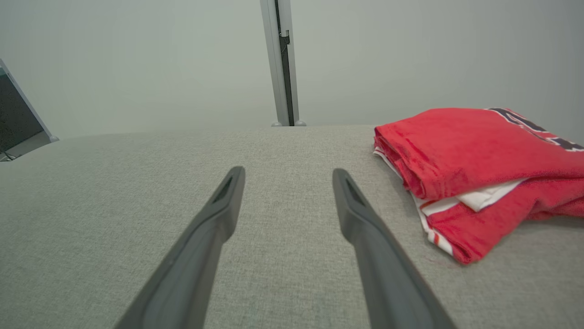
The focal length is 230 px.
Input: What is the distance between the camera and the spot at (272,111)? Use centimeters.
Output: Maybe 71.6 centimetres.
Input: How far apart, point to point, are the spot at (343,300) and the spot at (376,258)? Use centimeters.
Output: Just about 10.9 centimetres.
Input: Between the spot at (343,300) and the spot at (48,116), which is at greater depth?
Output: The spot at (48,116) is deeper.
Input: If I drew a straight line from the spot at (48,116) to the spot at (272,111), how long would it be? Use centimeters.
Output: About 90.3 centimetres.
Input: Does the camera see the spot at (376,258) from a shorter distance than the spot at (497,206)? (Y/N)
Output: Y
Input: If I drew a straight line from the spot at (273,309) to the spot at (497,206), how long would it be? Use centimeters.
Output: That's roughly 18.7 centimetres.
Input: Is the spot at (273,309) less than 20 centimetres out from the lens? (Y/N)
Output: Y
